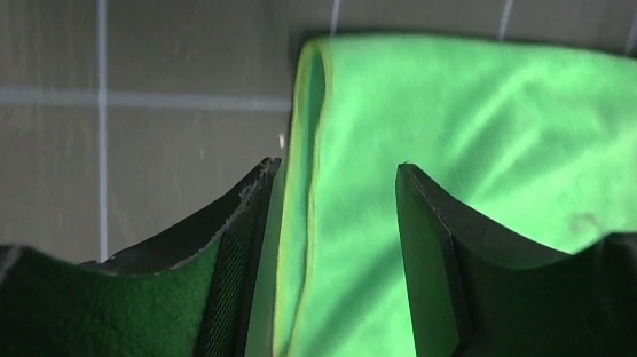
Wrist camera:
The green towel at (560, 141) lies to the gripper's right.
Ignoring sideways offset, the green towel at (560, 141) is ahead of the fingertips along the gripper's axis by 95mm.
